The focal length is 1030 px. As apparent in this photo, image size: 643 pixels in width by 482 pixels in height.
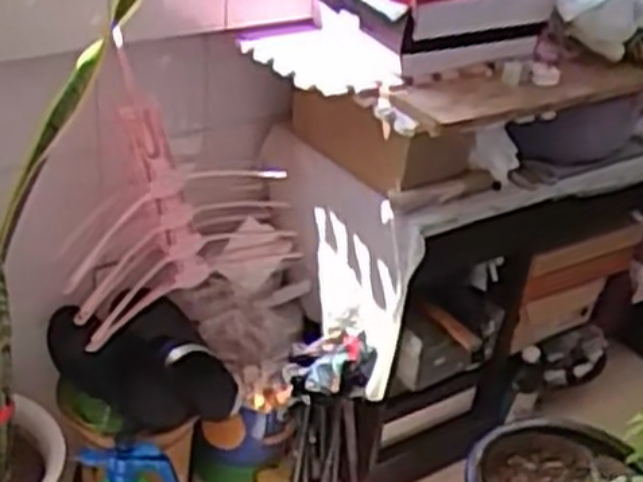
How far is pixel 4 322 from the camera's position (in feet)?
4.570

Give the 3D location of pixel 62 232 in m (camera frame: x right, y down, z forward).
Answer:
(-0.380, -0.012, 1.515)

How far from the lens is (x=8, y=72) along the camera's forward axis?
1408mm

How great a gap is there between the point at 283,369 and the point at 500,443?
47.8cm

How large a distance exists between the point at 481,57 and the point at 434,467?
0.758 m

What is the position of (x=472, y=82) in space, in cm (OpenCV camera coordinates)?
(23.8, -24.8, 162.2)

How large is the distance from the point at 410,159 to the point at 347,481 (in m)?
0.650

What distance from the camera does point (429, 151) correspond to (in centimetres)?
149.3

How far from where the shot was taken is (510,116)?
1527 millimetres

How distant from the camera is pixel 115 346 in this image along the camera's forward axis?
1584 mm

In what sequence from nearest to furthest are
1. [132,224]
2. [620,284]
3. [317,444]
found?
[132,224] < [317,444] < [620,284]

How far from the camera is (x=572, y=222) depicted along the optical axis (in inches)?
67.68

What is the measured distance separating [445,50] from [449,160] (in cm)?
16.6

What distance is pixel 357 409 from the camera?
174.7 centimetres

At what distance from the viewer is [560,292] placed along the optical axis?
6.023 ft

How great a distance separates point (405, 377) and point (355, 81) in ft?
1.642

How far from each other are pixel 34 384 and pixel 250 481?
418 millimetres

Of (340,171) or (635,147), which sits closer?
(340,171)

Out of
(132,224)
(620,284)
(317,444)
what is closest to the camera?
(132,224)

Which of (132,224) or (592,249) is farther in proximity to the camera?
(592,249)

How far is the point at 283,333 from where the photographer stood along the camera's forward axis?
1693mm

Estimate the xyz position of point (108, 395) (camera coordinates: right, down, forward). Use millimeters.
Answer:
(-332, 241, 1600)

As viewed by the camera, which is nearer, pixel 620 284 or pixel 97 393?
pixel 97 393
